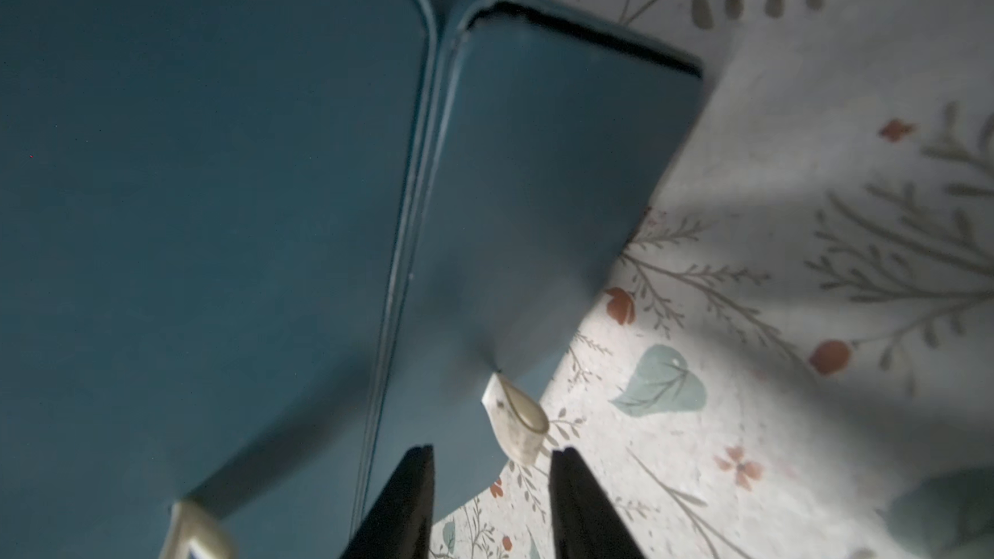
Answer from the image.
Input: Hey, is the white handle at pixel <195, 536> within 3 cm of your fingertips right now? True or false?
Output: False
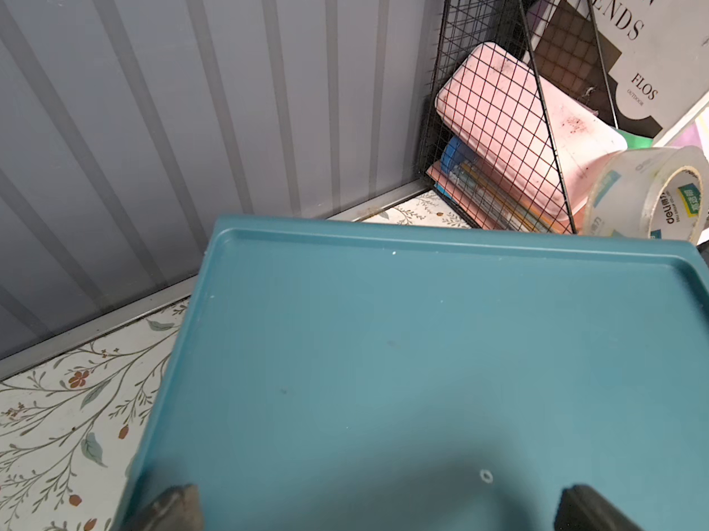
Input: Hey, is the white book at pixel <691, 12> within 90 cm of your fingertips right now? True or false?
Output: True
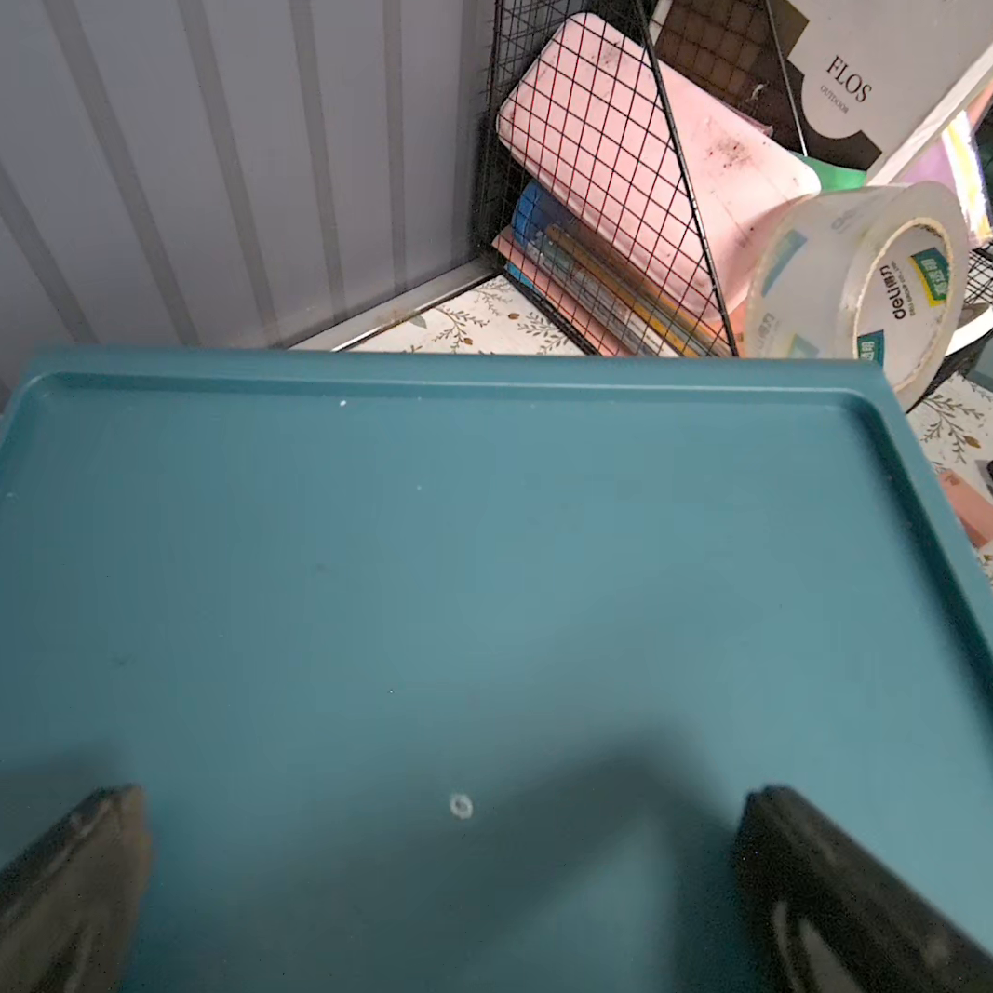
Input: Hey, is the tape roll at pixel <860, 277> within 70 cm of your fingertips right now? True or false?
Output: True
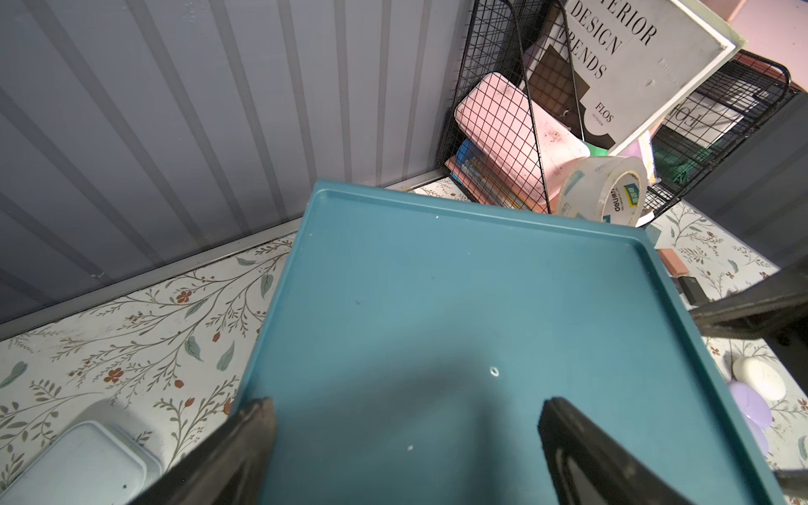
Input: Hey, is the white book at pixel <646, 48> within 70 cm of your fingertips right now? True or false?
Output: True
